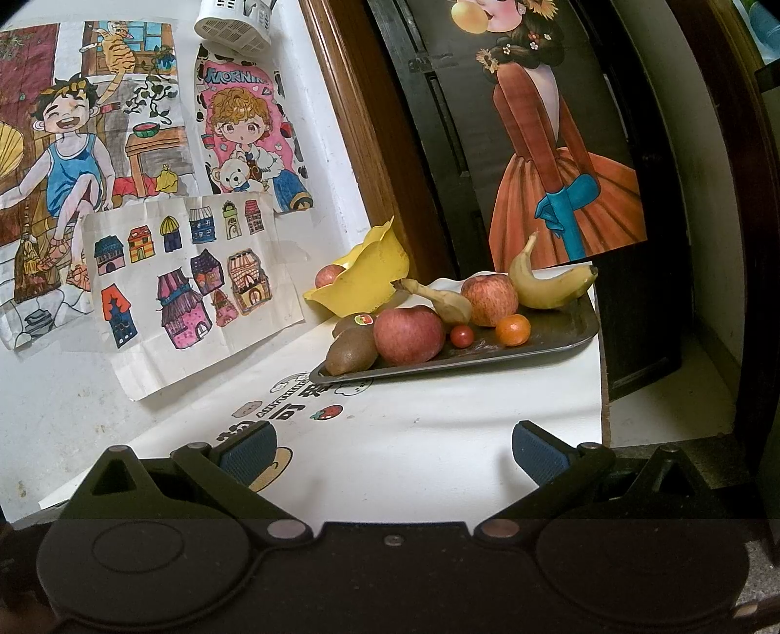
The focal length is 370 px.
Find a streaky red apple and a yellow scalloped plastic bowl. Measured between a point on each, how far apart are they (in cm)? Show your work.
Streaky red apple: pixel (407, 335), depth ≈ 35.4 cm
Yellow scalloped plastic bowl: pixel (378, 260), depth ≈ 58.8 cm
Offset across the image ≈ 12.9 cm
Depth offset = 58.8 − 35.4 = 23.4 cm
Distance = √(offset across the image² + depth offset²) = √(12.9² + 23.4²) = 26.7 cm
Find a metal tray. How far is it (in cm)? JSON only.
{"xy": [564, 328], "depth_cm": 32.7}
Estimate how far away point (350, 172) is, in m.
0.776
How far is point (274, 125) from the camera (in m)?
0.645
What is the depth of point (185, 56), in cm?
43.8
